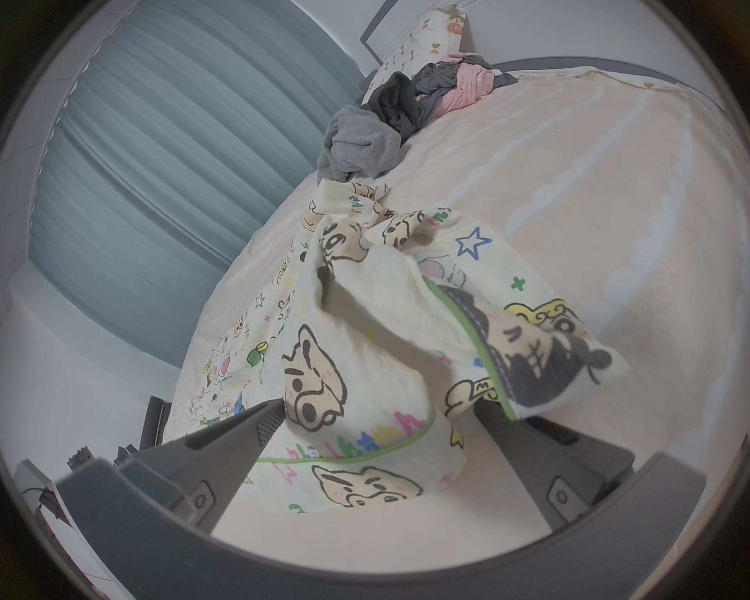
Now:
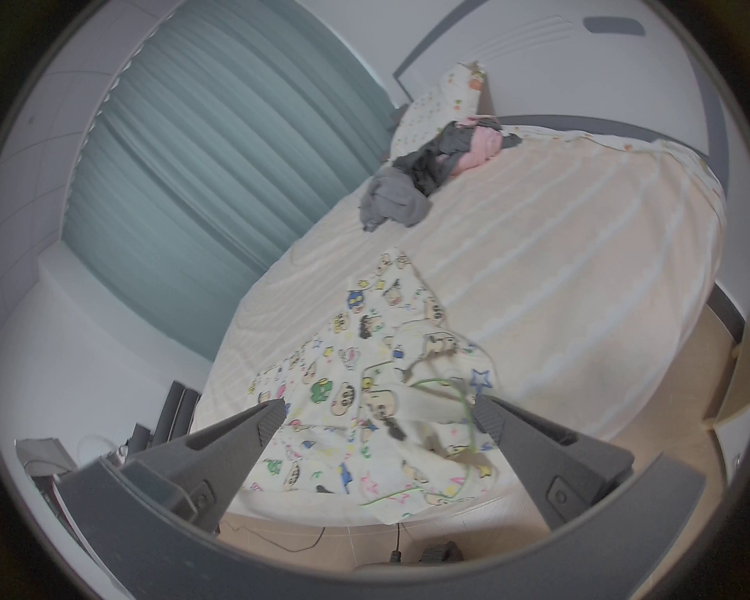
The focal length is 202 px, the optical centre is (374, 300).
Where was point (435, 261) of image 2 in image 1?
[423, 206]
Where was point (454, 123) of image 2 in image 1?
[431, 64]
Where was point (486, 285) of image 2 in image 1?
[540, 231]
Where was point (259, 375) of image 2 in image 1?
[200, 398]
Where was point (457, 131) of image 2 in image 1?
[437, 69]
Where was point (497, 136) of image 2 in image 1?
[488, 74]
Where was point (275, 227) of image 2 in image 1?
[236, 217]
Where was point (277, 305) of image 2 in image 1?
[228, 303]
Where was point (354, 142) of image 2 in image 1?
[319, 116]
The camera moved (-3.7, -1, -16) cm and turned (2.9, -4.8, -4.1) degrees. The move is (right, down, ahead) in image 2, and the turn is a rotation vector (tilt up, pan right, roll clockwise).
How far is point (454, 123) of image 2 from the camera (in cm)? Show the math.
In image 1: (431, 64)
Lens distortion: too large to triangulate
Estimated depth ~ 48.8 cm
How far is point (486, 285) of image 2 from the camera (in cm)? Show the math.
In image 1: (540, 231)
Lens distortion: too large to triangulate
Estimated depth ~ 25.3 cm
